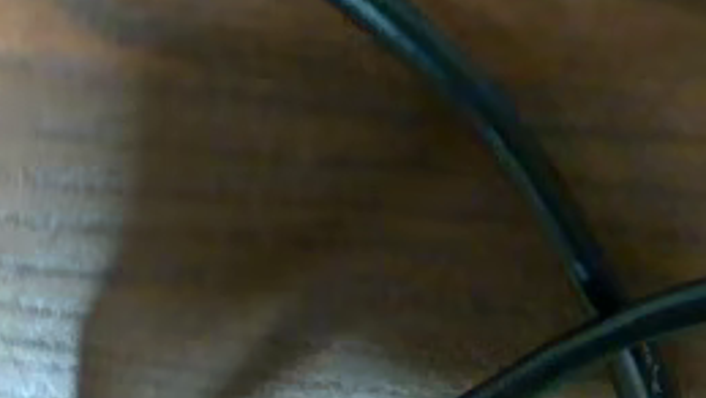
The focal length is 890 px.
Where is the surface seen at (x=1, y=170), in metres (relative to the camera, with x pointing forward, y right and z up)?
(0.114, -0.045, 0.004)

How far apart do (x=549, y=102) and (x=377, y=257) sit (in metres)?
0.029

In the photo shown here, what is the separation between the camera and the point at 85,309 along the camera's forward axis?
11.4 centimetres

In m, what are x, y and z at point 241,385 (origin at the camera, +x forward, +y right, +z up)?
(0.114, -0.014, -0.024)

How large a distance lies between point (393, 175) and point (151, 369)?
4.0cm

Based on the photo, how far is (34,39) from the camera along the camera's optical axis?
0.367 feet

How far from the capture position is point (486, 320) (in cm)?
11.1

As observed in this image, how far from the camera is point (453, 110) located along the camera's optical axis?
10.9 cm

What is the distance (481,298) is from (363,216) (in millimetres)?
18

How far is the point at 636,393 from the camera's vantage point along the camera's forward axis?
109mm

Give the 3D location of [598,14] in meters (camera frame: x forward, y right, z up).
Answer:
(0.107, 0.030, 0.022)

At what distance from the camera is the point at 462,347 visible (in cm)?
11.1

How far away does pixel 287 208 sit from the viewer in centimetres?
11.1

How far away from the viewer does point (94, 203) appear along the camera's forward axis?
0.371 ft

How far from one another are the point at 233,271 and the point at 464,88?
0.037 m

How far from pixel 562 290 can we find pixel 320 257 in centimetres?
3.1

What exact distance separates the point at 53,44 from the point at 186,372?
0.146 feet

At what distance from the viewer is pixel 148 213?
4.44 inches
